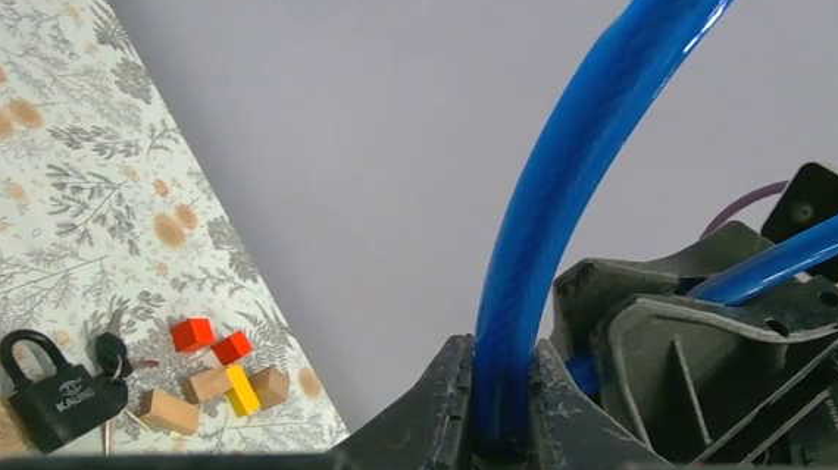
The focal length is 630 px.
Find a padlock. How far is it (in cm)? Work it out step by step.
Location: (65, 403)
Edge pixels: (27, 329), (89, 430)
Size in the image = √((89 - 27)² + (430 - 329)²) = 119 px
Real size ≈ 8.7 cm
Depth = focal length · real size / size in the image = 630 · 8.7 / 119 = 46.1 cm
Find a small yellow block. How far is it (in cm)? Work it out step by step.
Location: (241, 398)
Edge pixels: (227, 367), (250, 413)
Size in the image = √((250 - 227)² + (413 - 367)²) = 51 px
Real size ≈ 5.2 cm
Depth = focal length · real size / size in the image = 630 · 5.2 / 51 = 64.2 cm
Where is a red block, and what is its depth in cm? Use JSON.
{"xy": [190, 332], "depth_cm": 59.5}
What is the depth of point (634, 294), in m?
0.170
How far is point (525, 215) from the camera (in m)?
0.106
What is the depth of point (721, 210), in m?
0.713
